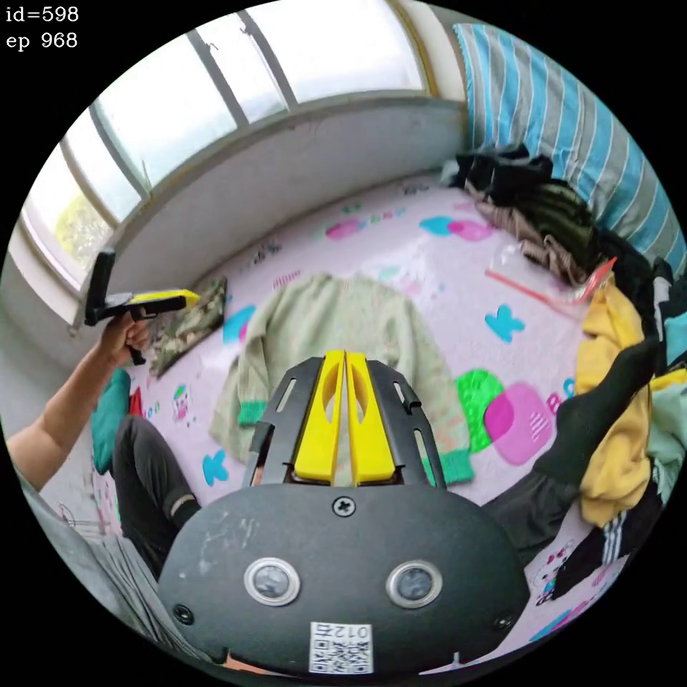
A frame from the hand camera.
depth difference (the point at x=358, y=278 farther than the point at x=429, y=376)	189 millimetres.
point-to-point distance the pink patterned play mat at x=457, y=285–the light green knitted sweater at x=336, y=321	348 millimetres.
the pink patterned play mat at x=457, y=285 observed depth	485 millimetres.
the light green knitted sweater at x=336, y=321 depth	512 millimetres.
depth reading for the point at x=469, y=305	448 millimetres.
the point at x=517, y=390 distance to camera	324 millimetres.
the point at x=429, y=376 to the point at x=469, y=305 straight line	234 millimetres.
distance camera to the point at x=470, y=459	296 millimetres.
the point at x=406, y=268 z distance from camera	560 millimetres.
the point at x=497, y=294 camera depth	440 millimetres.
